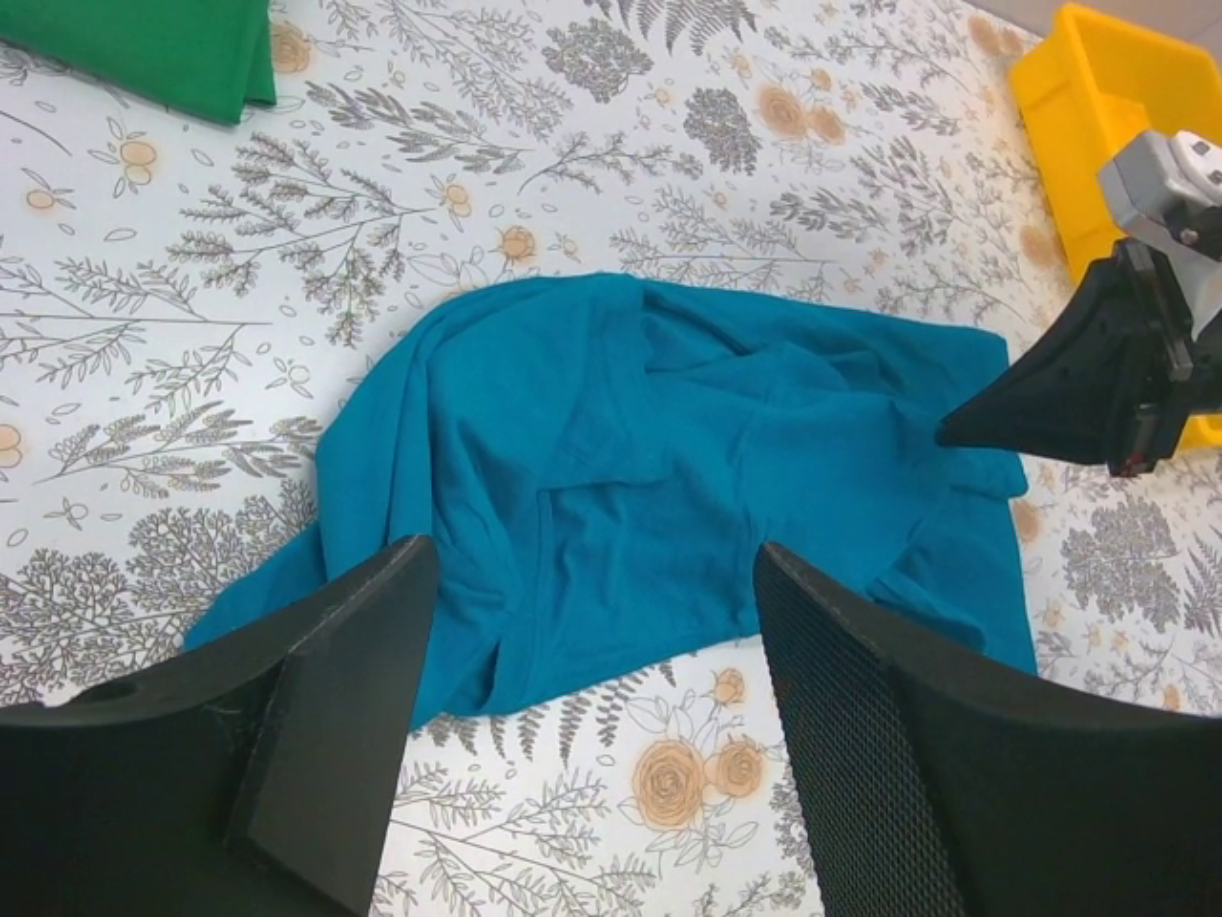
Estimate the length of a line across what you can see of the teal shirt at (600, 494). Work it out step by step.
Physical size ≈ 18.8 cm
Opposite edges: (581, 277), (616, 675)
Apparent size = √((616 − 581)² + (675 − 277)²) = 400 px
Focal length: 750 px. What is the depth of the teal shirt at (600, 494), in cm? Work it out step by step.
Distance = focal length × physical size / apparent size = 750 × 18.8 / 400 = 35.2 cm
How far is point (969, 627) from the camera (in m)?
0.396
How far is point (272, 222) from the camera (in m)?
0.331
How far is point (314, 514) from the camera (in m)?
0.311
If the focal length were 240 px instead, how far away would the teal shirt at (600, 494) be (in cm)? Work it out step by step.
Distance = focal length × physical size / apparent size = 240 × 18.8 / 400 = 11.3 cm
